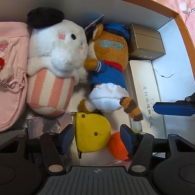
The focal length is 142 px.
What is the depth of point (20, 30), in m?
0.124
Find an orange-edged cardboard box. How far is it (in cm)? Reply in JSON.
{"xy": [185, 30], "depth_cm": 16.4}
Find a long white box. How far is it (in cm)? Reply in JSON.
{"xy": [146, 92], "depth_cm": 21.5}
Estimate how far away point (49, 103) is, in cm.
13.7
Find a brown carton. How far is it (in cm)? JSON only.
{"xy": [146, 45], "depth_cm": 19.4}
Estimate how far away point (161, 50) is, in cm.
20.5
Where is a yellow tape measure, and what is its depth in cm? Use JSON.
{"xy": [91, 131], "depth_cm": 17.5}
